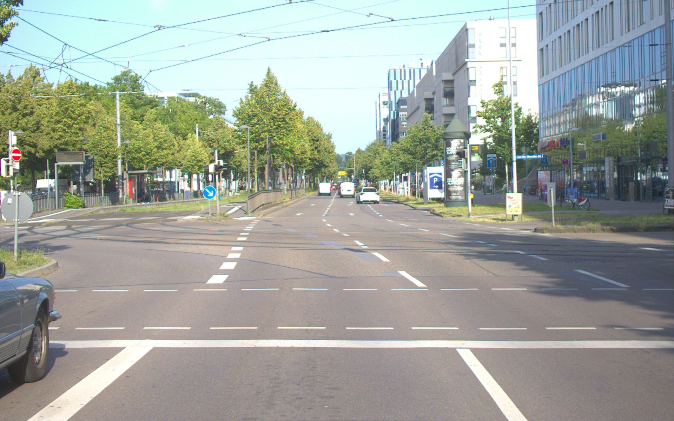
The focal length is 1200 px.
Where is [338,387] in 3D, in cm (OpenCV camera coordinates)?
(3, 137, 913)

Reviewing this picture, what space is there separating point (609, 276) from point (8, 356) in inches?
517

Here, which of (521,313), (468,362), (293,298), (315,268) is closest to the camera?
(468,362)

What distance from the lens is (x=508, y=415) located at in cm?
792

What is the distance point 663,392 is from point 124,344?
17.0 ft

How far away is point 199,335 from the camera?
12.4 meters

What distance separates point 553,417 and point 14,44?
13.0 metres

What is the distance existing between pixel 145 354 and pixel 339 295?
233 inches

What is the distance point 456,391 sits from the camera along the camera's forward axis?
902cm

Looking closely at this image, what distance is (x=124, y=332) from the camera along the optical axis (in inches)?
497

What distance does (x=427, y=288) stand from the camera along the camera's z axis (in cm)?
1746

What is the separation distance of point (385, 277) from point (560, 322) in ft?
19.3

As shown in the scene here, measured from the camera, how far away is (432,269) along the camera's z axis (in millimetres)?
20822

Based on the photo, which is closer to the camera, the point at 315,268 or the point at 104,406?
the point at 104,406

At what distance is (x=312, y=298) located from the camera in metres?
16.0

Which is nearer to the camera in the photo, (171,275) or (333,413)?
(333,413)

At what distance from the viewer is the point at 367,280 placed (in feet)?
61.4

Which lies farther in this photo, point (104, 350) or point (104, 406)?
point (104, 350)

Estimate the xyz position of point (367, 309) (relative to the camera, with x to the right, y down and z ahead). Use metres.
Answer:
(0.40, 1.26, 14.79)

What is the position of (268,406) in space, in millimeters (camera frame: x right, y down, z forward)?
(-462, 1381, 8368)

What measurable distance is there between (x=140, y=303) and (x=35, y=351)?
22.2 feet

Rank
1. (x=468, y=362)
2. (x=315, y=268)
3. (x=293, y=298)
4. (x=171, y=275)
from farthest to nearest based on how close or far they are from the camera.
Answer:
(x=315, y=268)
(x=171, y=275)
(x=293, y=298)
(x=468, y=362)

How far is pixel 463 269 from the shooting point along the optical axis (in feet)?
67.8
